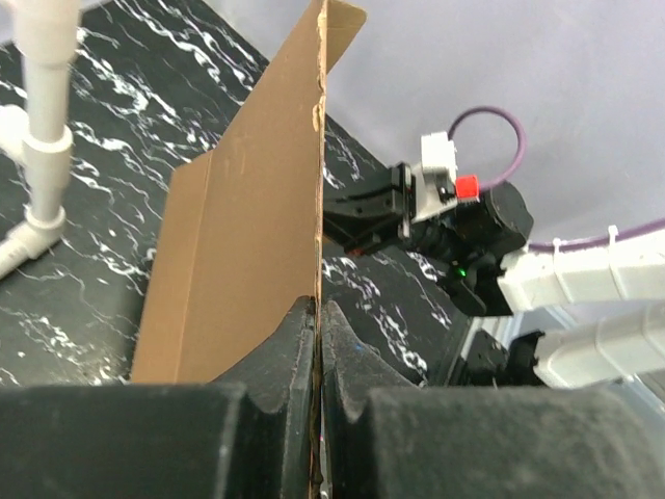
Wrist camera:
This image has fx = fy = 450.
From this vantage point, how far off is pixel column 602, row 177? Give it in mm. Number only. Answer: 669
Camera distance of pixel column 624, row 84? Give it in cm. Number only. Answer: 57.6
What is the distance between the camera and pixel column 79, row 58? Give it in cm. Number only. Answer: 57.6
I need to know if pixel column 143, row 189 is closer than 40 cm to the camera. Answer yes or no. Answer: no
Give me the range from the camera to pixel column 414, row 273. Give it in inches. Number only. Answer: 28.2
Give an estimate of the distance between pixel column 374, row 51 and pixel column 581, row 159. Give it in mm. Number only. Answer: 349
